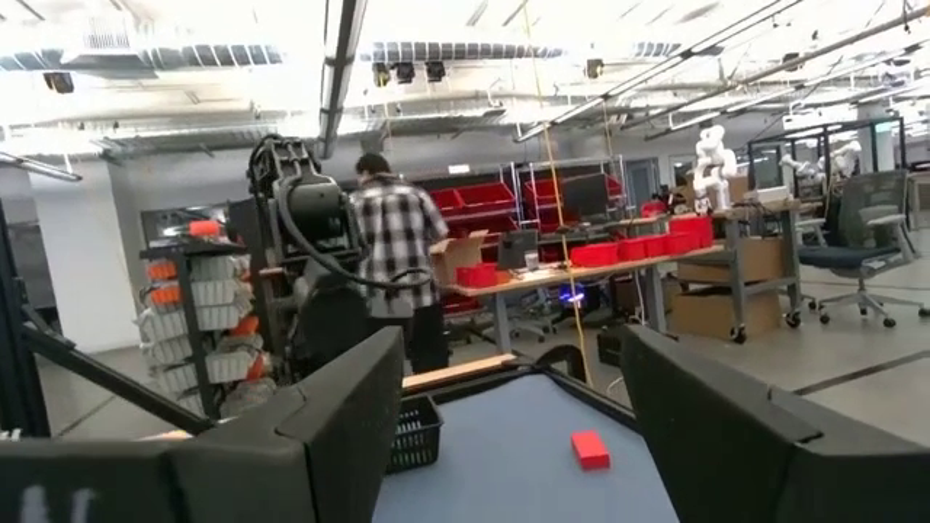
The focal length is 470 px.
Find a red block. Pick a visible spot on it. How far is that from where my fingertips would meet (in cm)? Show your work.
Where the fingertips would meet: at (512, 344), depth ≈ 10.9 cm
Red block: at (592, 455), depth ≈ 49.4 cm
Ahead = object depth - fingertip depth = 49.4 - 10.9 = 38.5 cm
Right of the fingertips ≈ 12.2 cm
Down from the fingertips ≈ 18.3 cm
Distance = sqrt(ahead^2 + right^2 + down^2) = sqrt(38.5^2 + 12.2^2 + 18.3^2) = 44.3 cm
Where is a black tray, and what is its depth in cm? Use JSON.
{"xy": [414, 449], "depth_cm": 53.7}
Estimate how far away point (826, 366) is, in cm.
265.3
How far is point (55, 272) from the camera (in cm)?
439.5
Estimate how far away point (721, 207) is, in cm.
326.6
